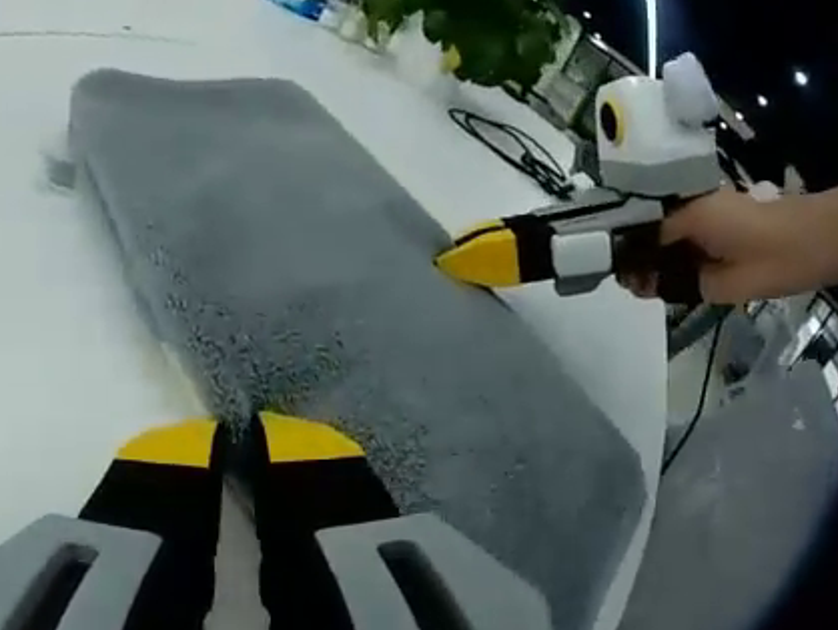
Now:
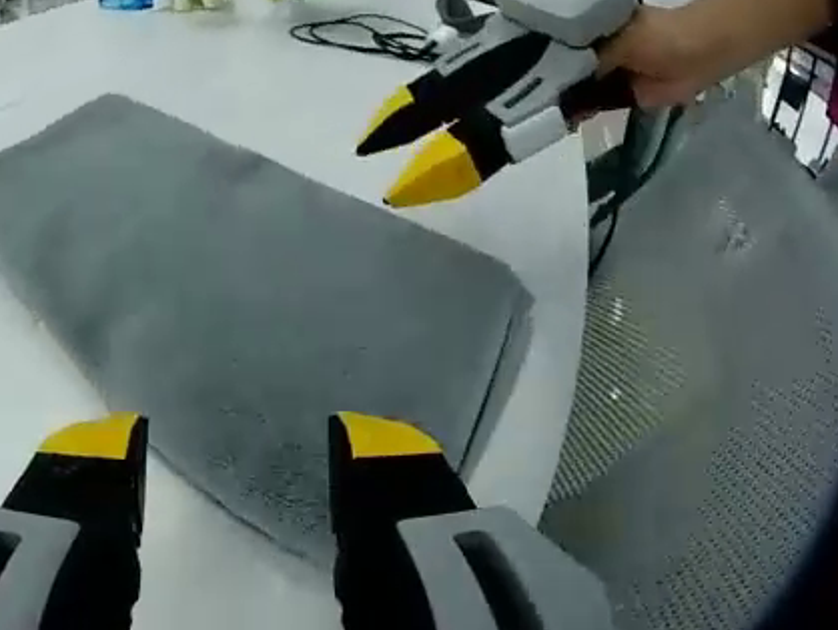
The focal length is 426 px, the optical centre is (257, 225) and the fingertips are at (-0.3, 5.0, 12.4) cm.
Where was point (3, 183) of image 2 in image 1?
[138, 112]
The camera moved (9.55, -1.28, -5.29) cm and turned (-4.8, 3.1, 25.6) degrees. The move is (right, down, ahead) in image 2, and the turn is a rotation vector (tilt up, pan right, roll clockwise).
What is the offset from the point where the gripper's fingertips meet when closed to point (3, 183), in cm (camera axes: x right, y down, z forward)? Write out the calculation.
Same point in image 1: (138, 112)
Lens distortion: too large to triangulate
Depth by eye ≈ 28.2 cm
Right of the camera ≈ -19.4 cm
Down from the camera ≈ -3.2 cm
Offset = (right, down, depth) - fingertips = (-19.4, -3.2, 28.2) - (-0.3, 5.0, 12.4) = (-19.1, -8.2, 15.8) cm
Between the fingers? no
